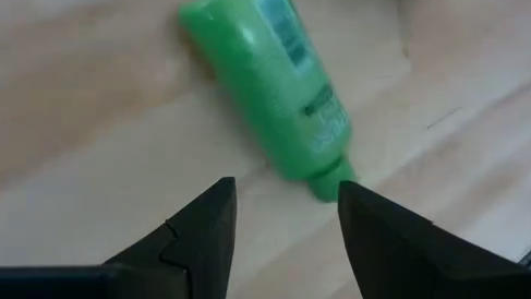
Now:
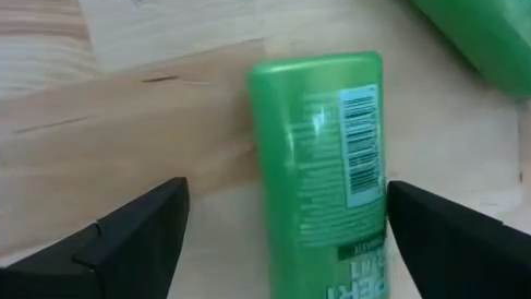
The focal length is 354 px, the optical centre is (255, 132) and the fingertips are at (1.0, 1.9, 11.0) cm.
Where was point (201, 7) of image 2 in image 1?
out of view
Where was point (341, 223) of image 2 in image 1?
[299, 91]
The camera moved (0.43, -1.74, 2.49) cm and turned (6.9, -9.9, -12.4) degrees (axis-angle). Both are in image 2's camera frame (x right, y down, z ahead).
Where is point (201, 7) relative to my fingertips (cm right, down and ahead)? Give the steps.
In image 1: out of view, so can't triangulate
Estimated depth ~ 10.3 cm
Right of the camera = (x - centre x) * depth / focal length = (201 - 255) * 10.3 / 354 = -1.6 cm
Down from the camera = (y - centre y) * depth / focal length = (7 - 132) * 10.3 / 354 = -3.6 cm
From the fingertips = (right, down, depth) - fingertips = (-1.6, -3.6, 10.3) - (1.0, 1.9, 11.0) = (-2.6, -5.5, -0.7) cm
Between the fingers? no
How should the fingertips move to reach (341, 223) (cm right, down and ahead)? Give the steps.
In image 1: (299, 91)
Lens distortion: small
With the camera's turn undone = (299, 91) rotated by (-6.9, 9.9, 12.4) degrees = (366, 150)
Parallax in y = 150 - 223 = -73 px
Pixels from centre = 150 - 132 = 18 px
Depth = (focal length * move down - pixels from centre * move ahead) / parallax = (354 * (-1.74) - 18 * 2.49) / (-73) = (-615.96 - 44.82) / (-73) = -660.78 / (-73) = 9.1 cm
Right of the camera = (x - centre x) * depth / focal length = (341 - 255) * 9.1 / 354 = 2.2 cm
Down from the camera = (y - centre y) * depth / focal length = (223 - 132) * 9.1 / 354 = 2.3 cm
From the fingertips = (right, down, depth) - fingertips = (2.2, 2.3, 9.1) - (1.0, 1.9, 11.0) = (1.2, 0.4, -1.9) cm
Between the fingers? yes
